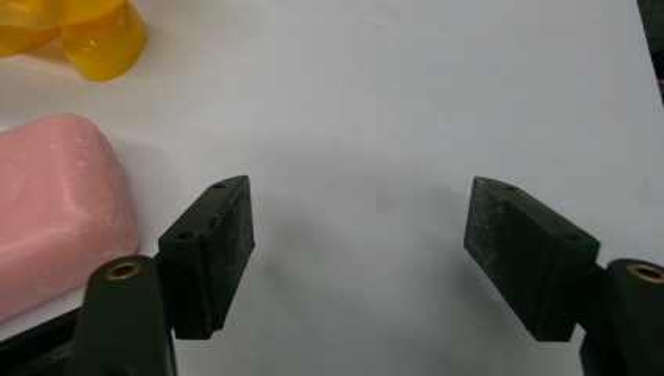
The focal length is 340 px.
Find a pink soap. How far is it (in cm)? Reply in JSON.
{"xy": [55, 207], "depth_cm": 9.2}
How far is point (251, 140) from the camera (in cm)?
13.7
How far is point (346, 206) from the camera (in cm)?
12.2
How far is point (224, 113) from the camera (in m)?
0.145
